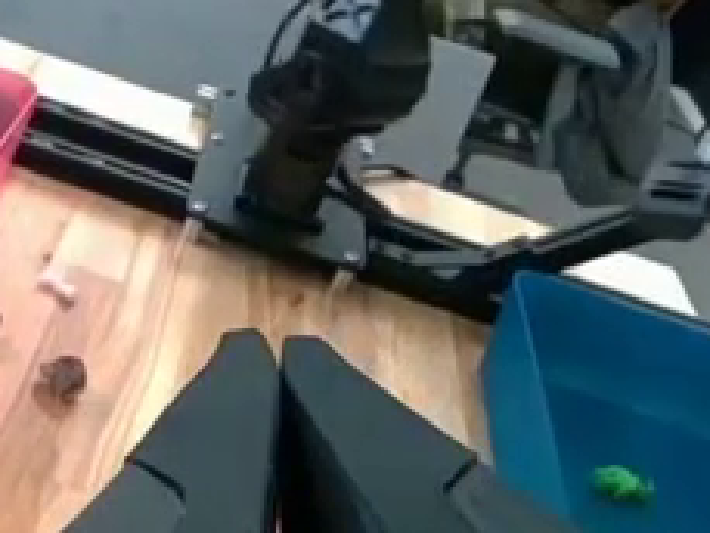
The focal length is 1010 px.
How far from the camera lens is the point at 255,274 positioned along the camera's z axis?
2.182ft

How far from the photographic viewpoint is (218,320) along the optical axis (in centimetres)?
61.1

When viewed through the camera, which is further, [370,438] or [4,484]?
[4,484]

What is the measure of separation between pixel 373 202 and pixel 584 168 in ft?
4.29

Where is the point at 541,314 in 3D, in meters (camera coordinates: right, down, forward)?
(0.116, 0.030, 0.677)

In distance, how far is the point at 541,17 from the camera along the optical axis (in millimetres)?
1896

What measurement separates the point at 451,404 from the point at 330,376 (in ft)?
1.80

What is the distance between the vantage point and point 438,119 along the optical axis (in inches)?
69.27

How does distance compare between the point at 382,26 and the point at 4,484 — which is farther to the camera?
the point at 382,26

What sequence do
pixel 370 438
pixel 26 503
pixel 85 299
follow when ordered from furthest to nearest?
pixel 85 299 → pixel 26 503 → pixel 370 438

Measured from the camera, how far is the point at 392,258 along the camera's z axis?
2.329 feet

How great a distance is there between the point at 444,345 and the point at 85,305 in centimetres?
24.6

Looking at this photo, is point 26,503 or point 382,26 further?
point 382,26

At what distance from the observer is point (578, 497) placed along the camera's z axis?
610mm

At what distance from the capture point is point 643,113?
1.91m

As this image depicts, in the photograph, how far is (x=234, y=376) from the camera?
91 mm

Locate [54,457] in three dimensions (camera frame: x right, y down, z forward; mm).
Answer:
(-144, 92, 470)

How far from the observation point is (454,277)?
0.71m

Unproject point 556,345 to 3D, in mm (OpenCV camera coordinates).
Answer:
(127, 50, 687)

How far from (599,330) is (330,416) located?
62.1cm

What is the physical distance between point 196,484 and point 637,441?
2.123 ft

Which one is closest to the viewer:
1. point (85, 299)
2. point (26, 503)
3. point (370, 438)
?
point (370, 438)

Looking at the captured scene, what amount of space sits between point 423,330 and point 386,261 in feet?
0.18
